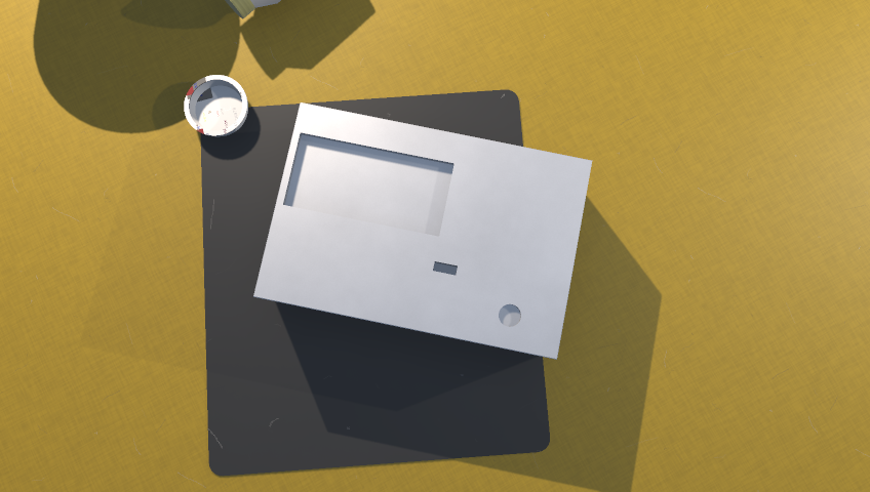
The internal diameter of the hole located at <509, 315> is 1.6 cm.
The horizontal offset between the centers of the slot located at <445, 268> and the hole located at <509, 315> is 5.6 cm.
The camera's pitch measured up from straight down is 7 deg.
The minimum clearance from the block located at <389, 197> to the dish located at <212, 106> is 5.5 cm.
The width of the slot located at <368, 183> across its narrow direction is 5.5 cm.
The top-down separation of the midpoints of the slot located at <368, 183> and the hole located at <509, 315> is 13.8 cm.
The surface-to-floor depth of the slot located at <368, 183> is 0.5 cm.
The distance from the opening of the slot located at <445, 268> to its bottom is 1.1 cm.
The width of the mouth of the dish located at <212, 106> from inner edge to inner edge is 4.3 cm.
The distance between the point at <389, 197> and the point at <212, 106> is 18.0 cm.
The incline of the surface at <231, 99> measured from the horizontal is 0 deg.
